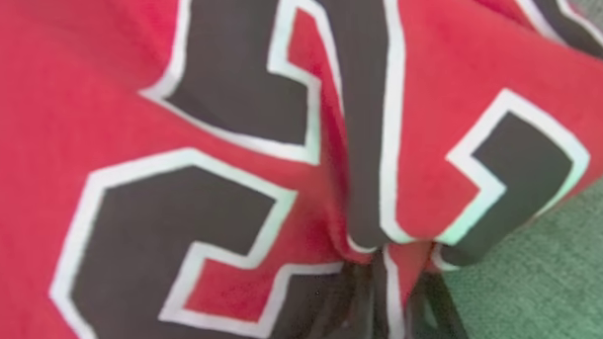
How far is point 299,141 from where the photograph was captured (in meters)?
0.087

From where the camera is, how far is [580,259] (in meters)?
0.081

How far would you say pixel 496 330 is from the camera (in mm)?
84

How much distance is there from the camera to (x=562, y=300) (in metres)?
0.081

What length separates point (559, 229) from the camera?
0.082m

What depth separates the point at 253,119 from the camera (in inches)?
3.45
